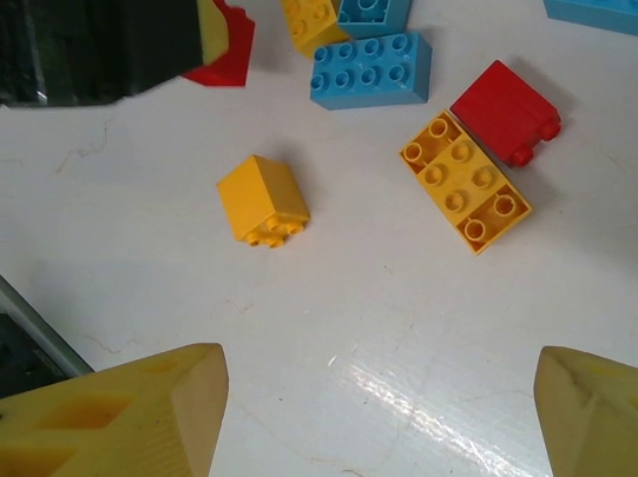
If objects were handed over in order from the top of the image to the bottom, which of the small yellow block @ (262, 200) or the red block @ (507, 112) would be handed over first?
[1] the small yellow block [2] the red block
2
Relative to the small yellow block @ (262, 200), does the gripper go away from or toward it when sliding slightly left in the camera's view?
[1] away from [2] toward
2
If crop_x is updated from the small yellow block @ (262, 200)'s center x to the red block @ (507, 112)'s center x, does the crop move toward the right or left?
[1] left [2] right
2
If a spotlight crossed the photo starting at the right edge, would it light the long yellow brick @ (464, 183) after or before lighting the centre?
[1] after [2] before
2
